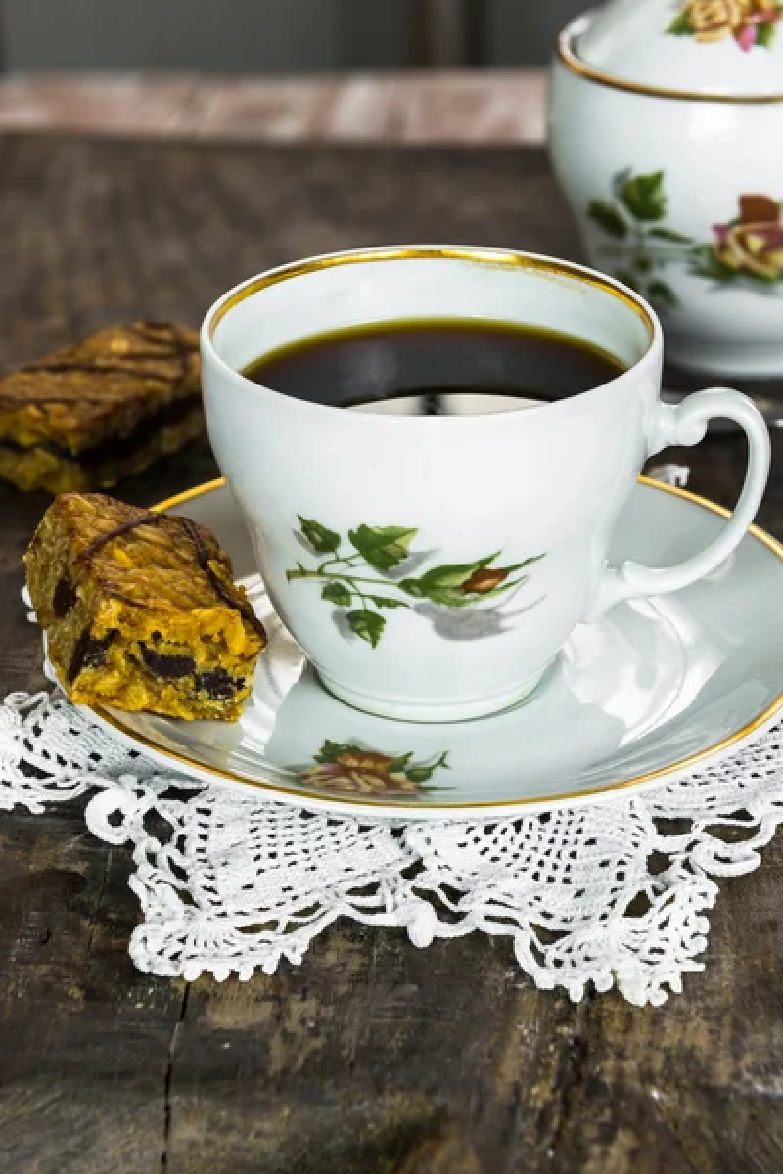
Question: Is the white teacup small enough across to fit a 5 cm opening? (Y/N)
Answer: N

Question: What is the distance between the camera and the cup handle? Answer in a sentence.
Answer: The depth is 45.1 cm.

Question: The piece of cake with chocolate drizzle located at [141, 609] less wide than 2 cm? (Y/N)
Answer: N

